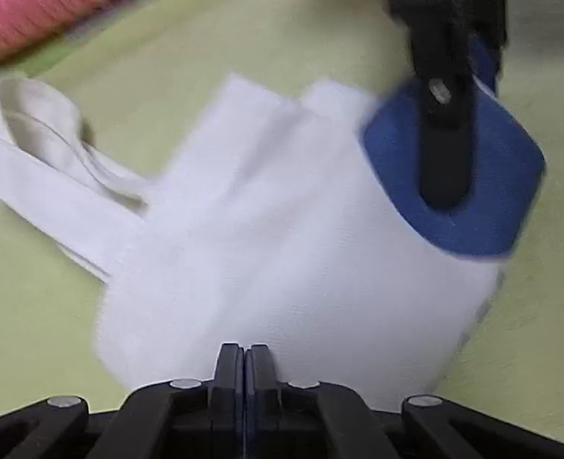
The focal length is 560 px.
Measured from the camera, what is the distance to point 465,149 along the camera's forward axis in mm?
161

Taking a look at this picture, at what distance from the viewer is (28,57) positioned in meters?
0.49

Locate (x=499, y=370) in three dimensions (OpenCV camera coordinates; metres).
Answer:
(0.081, 0.052, 0.192)

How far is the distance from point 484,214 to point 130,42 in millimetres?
367

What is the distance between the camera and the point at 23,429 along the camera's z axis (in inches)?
3.23

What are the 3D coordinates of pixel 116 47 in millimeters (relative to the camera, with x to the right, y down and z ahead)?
(-141, -157, 451)

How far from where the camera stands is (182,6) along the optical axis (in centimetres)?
42.9

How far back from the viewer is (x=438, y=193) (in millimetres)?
173

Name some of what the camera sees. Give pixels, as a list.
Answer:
- white shopping bag (282,250)

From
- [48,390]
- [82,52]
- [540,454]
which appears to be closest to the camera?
[540,454]

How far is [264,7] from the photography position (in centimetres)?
36.9

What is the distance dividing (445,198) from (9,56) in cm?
48.5

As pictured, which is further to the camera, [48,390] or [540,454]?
[48,390]

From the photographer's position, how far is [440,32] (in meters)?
0.13

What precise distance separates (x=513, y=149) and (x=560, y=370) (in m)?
0.08

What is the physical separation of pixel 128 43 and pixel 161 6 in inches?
1.69

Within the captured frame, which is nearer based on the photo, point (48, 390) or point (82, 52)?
point (48, 390)

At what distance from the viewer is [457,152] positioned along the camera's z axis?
6.41 inches
